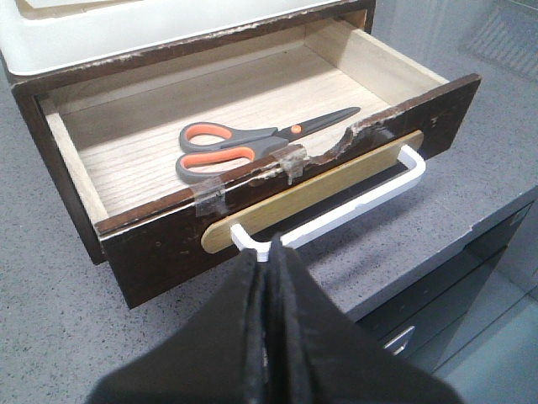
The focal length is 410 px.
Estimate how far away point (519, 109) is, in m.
0.615
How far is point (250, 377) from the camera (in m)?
0.062
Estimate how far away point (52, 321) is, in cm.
38.2
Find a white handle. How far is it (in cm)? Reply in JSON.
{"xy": [329, 220], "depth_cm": 27.4}
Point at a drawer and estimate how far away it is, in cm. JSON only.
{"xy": [105, 119], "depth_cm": 40.3}
